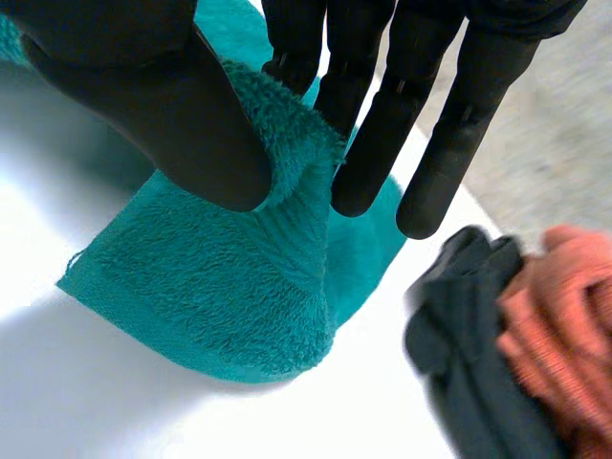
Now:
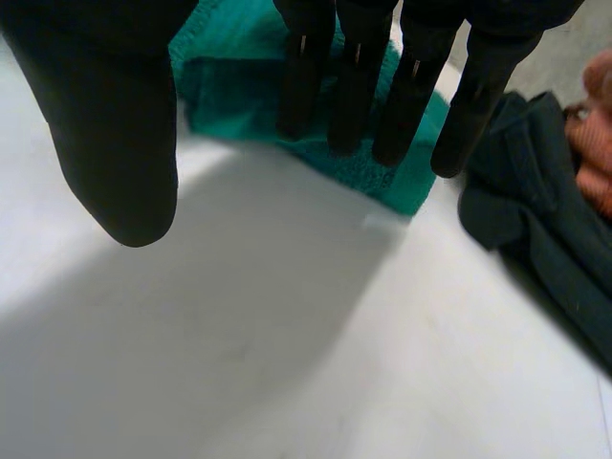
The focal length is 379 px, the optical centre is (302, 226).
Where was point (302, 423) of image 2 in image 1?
out of view
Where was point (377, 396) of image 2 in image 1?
out of view
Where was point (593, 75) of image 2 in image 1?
[548, 240]
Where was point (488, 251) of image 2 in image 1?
[420, 373]
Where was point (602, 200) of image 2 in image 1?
[515, 363]
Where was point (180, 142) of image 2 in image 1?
hidden
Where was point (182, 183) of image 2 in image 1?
hidden
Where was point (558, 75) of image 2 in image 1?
[539, 210]
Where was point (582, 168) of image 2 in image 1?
[506, 332]
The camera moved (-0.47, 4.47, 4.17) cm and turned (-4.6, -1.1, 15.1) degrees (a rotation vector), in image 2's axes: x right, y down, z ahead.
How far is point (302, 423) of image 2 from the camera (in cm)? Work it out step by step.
Same point in image 1: out of view, so can't triangulate
Depth by eye ~ 11.8 cm
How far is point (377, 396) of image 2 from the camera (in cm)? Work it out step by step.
Same point in image 1: out of view, so can't triangulate
Depth by eye ~ 13.7 cm
